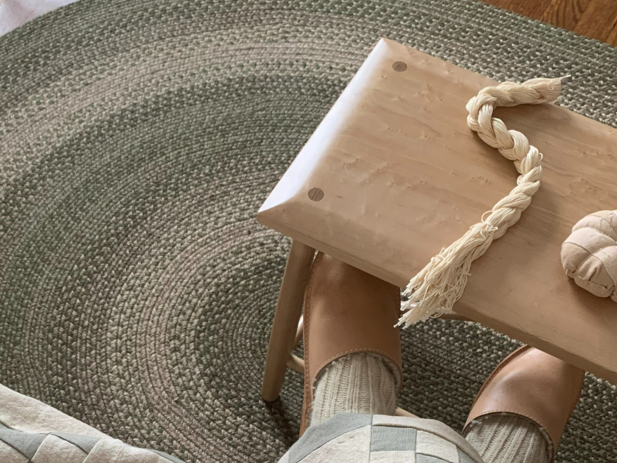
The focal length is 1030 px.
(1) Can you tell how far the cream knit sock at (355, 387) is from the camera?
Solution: Somewhere near 40.5 inches.
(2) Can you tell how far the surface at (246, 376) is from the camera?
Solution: Somewhere near 48.3 inches.
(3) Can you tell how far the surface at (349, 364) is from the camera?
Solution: Somewhere near 41.2 inches.
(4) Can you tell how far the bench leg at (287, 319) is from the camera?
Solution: Somewhere near 42.4 inches.
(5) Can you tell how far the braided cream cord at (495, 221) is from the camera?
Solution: Somewhere near 35.5 inches.
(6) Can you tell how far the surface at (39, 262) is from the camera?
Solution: Somewhere near 50.9 inches.
